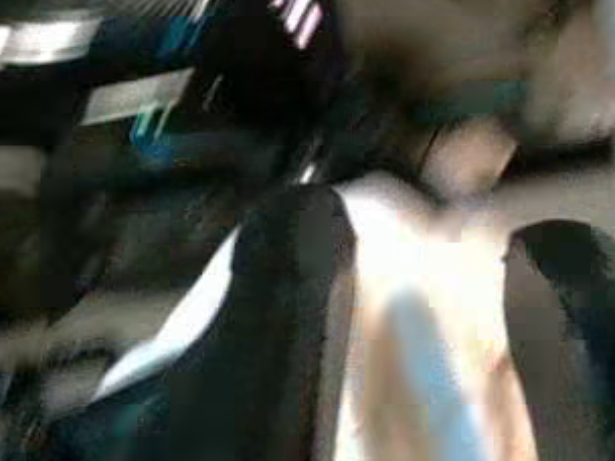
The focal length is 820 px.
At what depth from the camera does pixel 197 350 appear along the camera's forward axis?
0.070 m

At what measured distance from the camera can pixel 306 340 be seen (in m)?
0.070

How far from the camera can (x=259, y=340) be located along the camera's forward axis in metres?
0.069

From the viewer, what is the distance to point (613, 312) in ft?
0.243

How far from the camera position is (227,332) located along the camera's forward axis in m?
0.070

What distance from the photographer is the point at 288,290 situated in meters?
0.075

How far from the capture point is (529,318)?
9.0cm

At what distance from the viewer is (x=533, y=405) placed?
0.289ft

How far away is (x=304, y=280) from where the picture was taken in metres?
0.077
